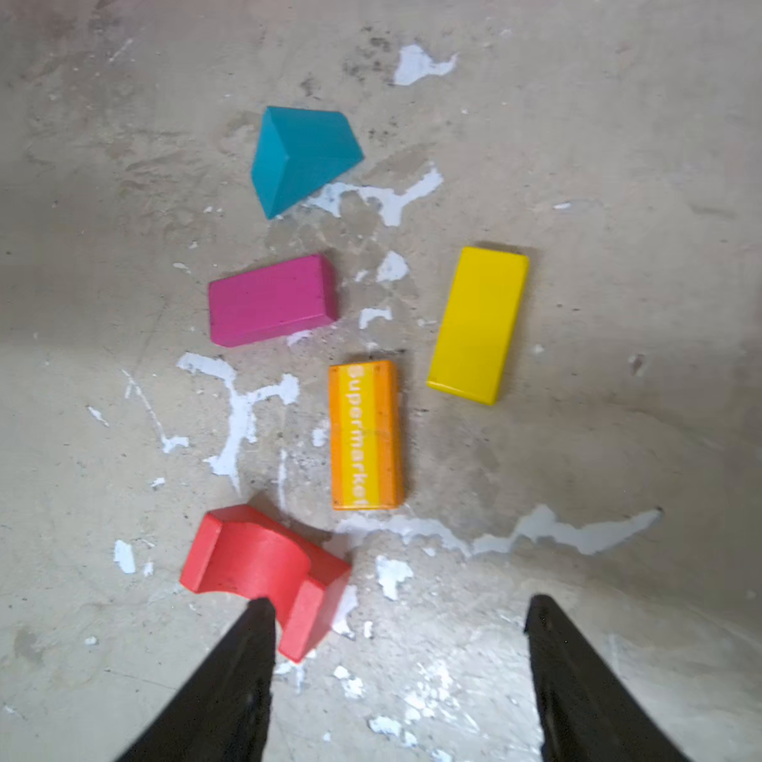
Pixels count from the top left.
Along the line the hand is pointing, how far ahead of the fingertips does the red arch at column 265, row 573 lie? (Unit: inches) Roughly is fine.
3 inches
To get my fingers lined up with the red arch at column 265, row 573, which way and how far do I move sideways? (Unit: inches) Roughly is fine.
2 inches to the left
